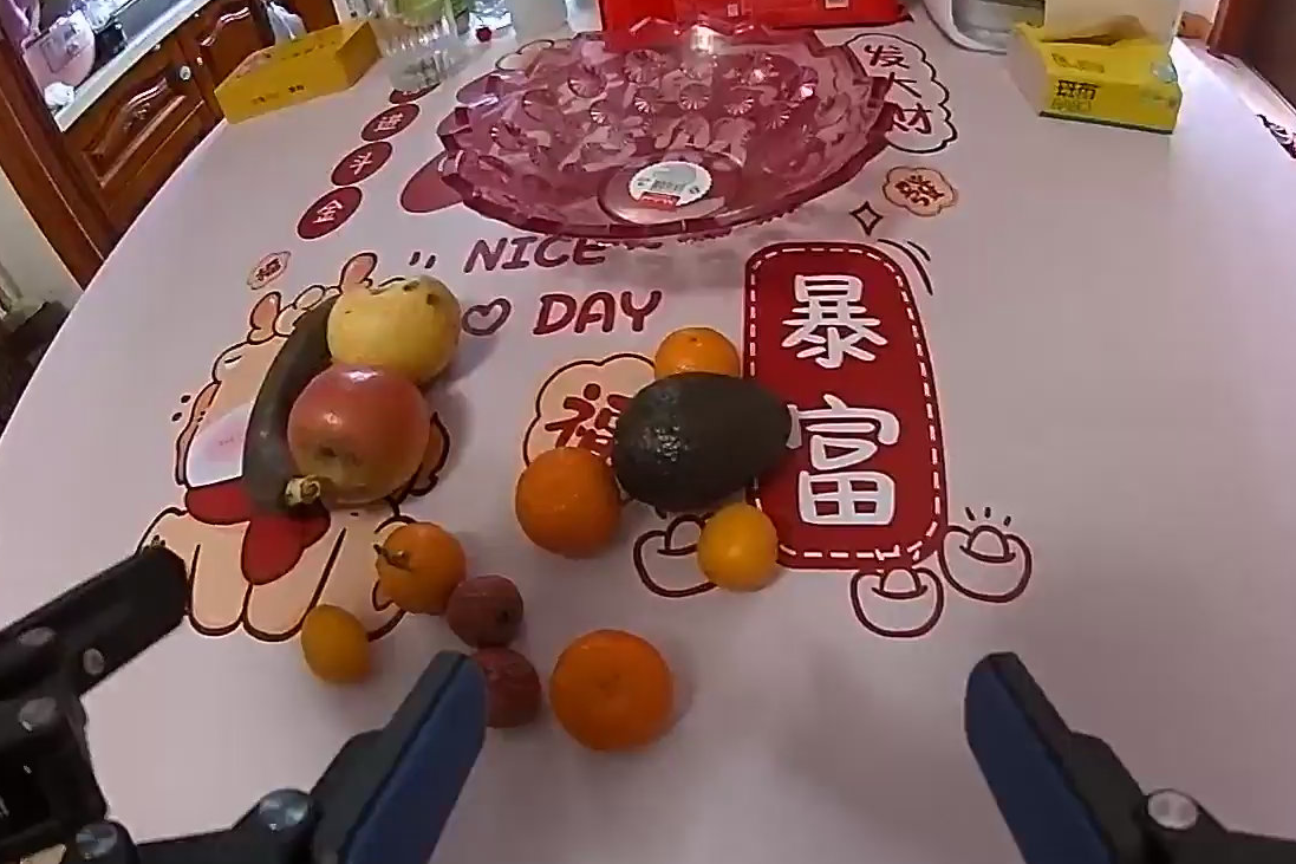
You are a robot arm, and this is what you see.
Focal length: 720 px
Prompt: A curtain drawn sideways across the camera's view hides the bright orange @ (607,694) sooner than the yellow pear @ (404,326). Was it drawn from the left or right?
Response: Right.

Prompt: If the dark avocado @ (694,437) stays put and the red apple @ (358,422) is nudged so they separate, which way is the red apple @ (358,422) nudged, right or left, as the camera sees it?
Response: Left.

Prompt: In which direction, rightward or leftward from the camera, would a sideways sweep of the dark avocado @ (694,437) bring it into contact with the yellow pear @ (404,326)?
Response: Leftward.

Prompt: To get the bright orange @ (607,694) sliding toward the red apple @ (358,422), which side of it do I hit, left or right, camera view?
Response: Right.

